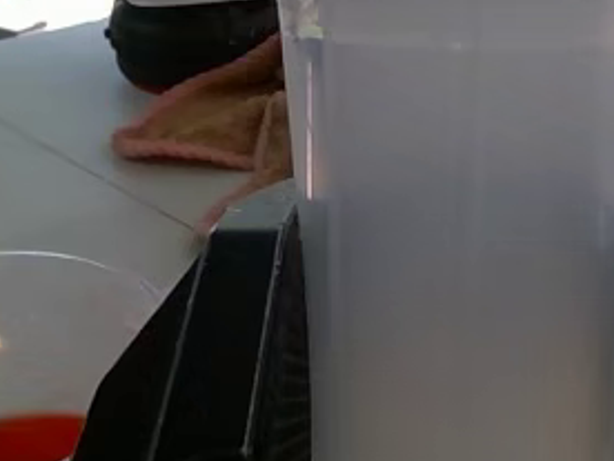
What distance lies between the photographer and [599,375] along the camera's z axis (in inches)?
3.22

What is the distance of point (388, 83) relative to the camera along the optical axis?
0.246 feet

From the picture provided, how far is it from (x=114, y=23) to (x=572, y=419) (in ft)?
1.965

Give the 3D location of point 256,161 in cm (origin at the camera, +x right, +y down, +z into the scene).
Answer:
(-2.8, -4.1, 51.3)

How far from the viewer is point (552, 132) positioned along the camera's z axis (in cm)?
7.4

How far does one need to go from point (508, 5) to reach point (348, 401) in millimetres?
41

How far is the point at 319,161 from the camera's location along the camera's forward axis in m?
0.080

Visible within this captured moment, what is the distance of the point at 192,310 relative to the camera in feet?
0.239

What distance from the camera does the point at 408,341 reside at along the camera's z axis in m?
0.083

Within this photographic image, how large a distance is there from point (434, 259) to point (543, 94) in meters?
0.018

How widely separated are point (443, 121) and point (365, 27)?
10mm

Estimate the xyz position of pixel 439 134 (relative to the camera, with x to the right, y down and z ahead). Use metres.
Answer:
(0.011, -0.008, 0.075)

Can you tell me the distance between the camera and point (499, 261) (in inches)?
3.07

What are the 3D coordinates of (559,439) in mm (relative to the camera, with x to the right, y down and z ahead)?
(24, 20, 84)

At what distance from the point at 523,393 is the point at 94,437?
39 millimetres

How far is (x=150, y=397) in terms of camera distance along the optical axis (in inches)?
2.61

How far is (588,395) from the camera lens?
0.082m
